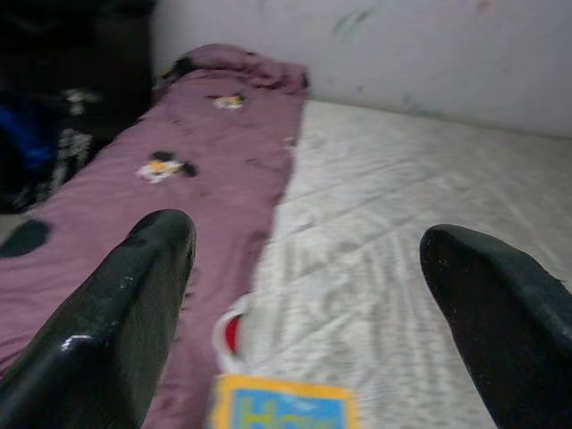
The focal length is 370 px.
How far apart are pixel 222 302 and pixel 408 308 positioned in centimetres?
29.8

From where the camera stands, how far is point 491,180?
1026 mm

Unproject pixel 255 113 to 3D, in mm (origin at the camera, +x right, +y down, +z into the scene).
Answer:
(-99, -312, 1122)

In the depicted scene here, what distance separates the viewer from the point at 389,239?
730mm

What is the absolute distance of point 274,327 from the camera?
20.56 inches

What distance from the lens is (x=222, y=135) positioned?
3.174 feet

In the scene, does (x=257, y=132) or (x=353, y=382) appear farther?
(x=257, y=132)

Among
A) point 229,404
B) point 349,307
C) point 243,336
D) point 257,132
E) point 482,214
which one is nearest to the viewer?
point 229,404

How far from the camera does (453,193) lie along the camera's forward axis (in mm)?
924

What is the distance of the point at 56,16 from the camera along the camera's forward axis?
37.07 inches

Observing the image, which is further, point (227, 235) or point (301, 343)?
point (227, 235)

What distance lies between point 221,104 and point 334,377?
924mm

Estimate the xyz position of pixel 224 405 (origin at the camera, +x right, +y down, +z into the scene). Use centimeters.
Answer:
(-7.1, 21.5, 41.0)

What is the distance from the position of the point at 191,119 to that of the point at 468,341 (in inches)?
40.72

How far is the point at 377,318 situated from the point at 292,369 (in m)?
0.164

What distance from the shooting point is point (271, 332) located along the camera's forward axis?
1.686 ft

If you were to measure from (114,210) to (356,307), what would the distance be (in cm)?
46.0

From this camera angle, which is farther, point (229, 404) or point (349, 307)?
point (349, 307)

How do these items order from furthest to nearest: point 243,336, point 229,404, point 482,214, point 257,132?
point 257,132 > point 482,214 > point 243,336 > point 229,404

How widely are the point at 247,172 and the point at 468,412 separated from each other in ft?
1.977

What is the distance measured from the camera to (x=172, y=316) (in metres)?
0.087

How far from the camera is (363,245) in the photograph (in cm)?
70.6

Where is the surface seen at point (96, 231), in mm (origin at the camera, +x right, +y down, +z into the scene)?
(-320, 27, 608)
